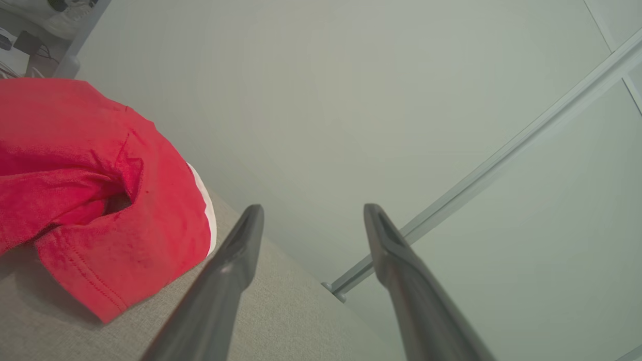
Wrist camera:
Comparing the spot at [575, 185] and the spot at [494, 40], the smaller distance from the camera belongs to the spot at [494, 40].
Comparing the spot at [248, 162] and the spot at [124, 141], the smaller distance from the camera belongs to the spot at [124, 141].
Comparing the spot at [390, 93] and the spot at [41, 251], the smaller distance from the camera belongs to the spot at [41, 251].
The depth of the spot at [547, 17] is 22.7 inches.
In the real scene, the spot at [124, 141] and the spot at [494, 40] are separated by 30.0 inches, point to point.
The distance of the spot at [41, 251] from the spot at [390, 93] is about 25.8 inches.
